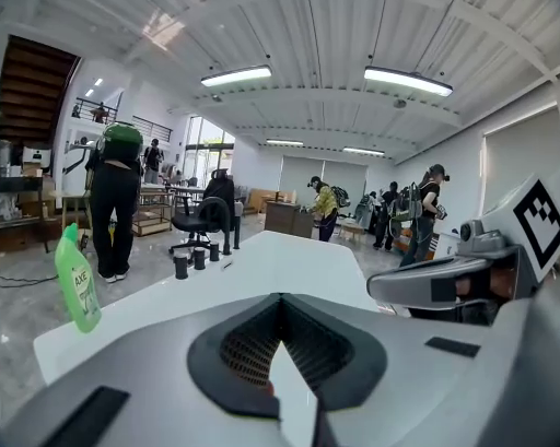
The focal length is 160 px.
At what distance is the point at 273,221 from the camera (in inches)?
104.80

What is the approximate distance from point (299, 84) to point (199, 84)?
1918mm

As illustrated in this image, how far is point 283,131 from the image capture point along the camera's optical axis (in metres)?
4.374

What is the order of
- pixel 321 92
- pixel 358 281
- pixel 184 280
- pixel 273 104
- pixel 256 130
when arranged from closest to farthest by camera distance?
pixel 184 280 → pixel 358 281 → pixel 321 92 → pixel 273 104 → pixel 256 130

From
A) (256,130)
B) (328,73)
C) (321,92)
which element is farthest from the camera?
(256,130)

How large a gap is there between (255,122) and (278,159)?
49.05 inches

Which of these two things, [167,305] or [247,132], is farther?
[247,132]

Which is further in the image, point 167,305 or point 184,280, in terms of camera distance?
point 184,280

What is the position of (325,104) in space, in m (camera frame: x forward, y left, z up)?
(2.778, -0.920, 2.374)

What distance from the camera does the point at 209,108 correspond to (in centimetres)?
332.1

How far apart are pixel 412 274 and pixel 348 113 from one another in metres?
3.935

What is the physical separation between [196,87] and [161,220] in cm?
271.2

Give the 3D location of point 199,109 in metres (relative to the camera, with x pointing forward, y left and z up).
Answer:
(3.126, 1.881, 2.649)

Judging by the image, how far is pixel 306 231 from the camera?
101.90 inches

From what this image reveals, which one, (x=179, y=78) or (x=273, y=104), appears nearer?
(x=179, y=78)

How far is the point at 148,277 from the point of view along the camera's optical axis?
50.19 inches

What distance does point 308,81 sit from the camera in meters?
2.149

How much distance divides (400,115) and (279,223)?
10.620ft

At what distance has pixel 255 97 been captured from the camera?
263.5 cm

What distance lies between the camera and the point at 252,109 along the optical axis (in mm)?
3368

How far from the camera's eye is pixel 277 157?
4731mm

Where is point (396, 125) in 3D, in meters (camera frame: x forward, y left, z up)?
(2.888, -2.623, 2.168)

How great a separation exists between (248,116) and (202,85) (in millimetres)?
1489
